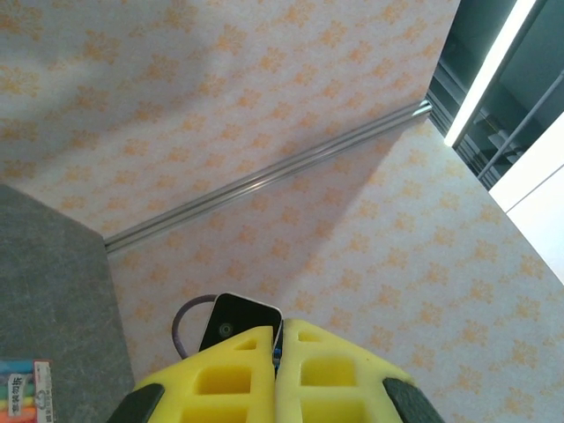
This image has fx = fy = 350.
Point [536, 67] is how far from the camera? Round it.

97 in

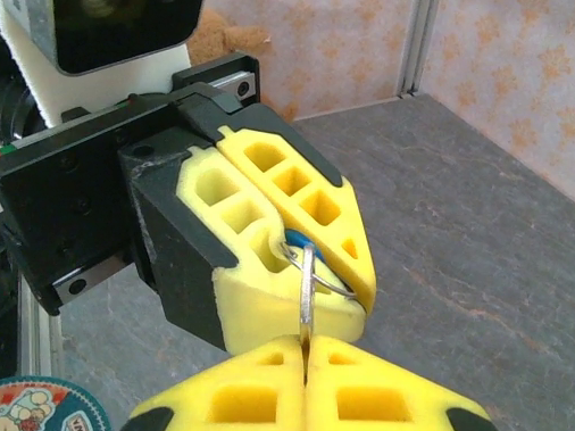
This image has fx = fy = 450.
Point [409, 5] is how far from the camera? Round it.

33 in

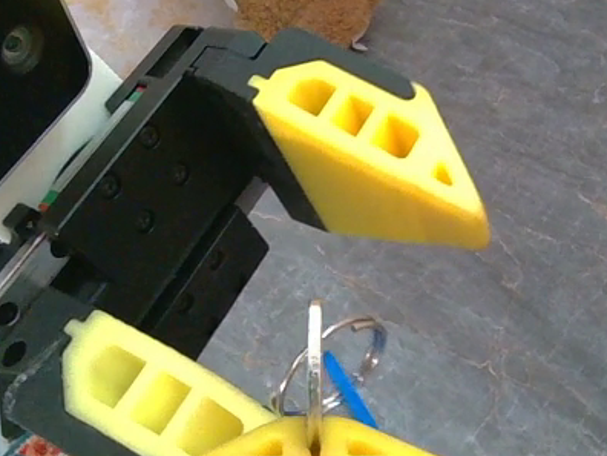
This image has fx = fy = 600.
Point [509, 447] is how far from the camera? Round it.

15 in

